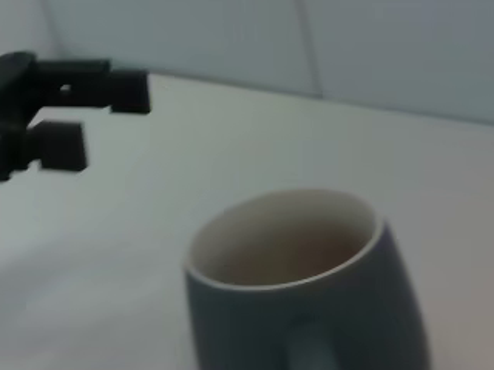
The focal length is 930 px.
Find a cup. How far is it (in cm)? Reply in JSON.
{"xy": [311, 347], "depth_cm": 33.1}
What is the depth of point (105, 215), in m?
0.64
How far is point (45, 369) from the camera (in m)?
0.49
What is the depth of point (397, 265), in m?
0.36
